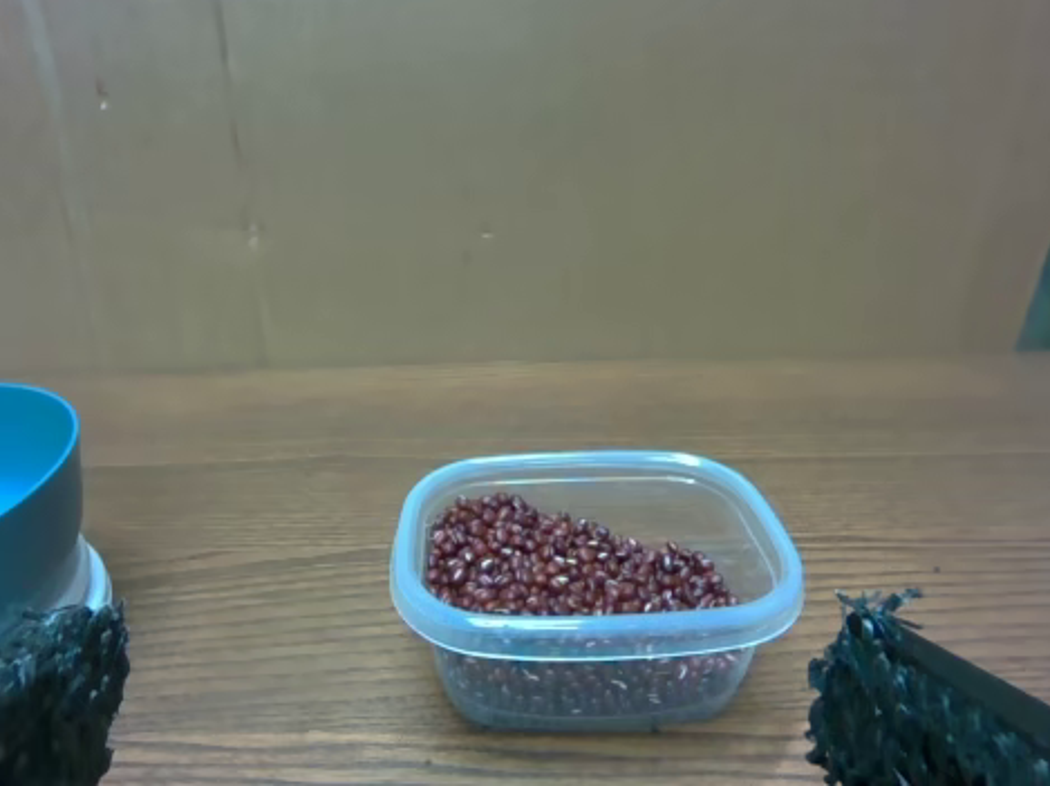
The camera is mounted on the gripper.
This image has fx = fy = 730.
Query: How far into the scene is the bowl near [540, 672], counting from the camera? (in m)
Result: 0.266 m
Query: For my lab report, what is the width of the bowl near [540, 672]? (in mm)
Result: 151 mm
